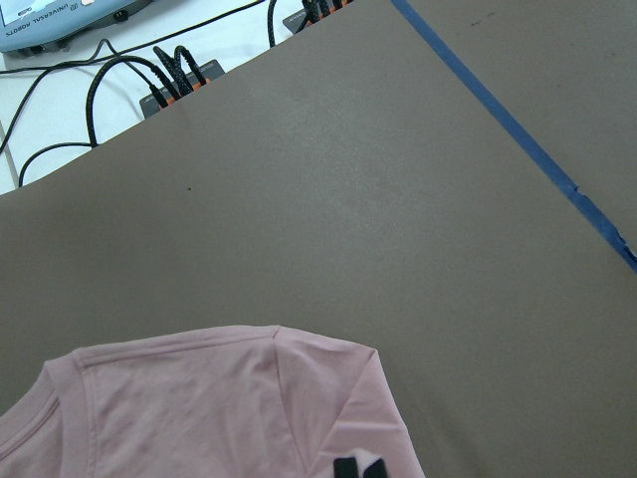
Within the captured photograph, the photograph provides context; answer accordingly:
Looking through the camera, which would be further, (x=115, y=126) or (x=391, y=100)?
(x=115, y=126)

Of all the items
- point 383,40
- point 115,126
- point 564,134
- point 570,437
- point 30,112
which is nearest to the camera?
point 570,437

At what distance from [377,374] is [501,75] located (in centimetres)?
22.8

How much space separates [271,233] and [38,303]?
6.62 inches

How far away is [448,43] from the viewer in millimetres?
348

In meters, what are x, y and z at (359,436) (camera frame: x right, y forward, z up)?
(0.022, 0.255, -0.110)

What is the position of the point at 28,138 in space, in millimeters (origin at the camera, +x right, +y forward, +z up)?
(-327, 514, 111)

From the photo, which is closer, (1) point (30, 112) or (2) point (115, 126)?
(2) point (115, 126)

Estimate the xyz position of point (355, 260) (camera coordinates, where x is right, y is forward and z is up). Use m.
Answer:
(0.023, 0.295, -0.015)

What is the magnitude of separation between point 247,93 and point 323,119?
6.8 centimetres

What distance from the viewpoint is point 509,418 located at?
250mm

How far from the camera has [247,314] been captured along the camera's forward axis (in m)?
0.292

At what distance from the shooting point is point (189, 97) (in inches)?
14.34

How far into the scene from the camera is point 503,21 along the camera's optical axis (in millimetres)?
348

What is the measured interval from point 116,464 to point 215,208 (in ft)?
0.556

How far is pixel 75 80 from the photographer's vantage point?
537 mm

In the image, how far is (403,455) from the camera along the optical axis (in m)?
0.247

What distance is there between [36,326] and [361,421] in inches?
8.88

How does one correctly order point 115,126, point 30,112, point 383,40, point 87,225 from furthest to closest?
point 30,112 → point 115,126 → point 383,40 → point 87,225

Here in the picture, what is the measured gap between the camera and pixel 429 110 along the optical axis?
329 millimetres

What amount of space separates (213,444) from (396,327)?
4.96 inches

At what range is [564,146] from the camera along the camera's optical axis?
0.996 ft

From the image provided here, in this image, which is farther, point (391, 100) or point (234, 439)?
point (391, 100)
